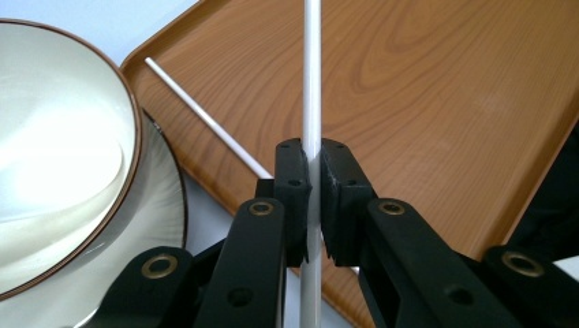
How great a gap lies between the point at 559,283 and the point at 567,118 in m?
0.257

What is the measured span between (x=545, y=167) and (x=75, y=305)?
1.046 feet

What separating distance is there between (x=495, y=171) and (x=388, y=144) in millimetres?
85

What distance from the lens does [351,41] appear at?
229 mm

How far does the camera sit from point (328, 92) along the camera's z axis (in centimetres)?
21.5

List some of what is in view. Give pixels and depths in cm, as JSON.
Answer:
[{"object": "bowl", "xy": [60, 157], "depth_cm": 15.7}]

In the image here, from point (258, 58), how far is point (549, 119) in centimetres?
23.9

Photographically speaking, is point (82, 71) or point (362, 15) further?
point (362, 15)

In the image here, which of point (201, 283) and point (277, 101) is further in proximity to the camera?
point (277, 101)

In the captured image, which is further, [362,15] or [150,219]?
[362,15]

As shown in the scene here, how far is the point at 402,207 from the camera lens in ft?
0.246

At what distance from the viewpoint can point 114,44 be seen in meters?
0.206

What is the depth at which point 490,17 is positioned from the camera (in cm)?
25.7

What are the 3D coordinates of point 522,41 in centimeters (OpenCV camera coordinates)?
(20.3, -10.6, 25.6)

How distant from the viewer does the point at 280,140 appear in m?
0.201

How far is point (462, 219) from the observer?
20.6 centimetres

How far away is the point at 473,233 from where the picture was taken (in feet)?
0.673

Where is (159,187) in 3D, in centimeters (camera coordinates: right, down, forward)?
(-7.6, 1.4, 17.2)
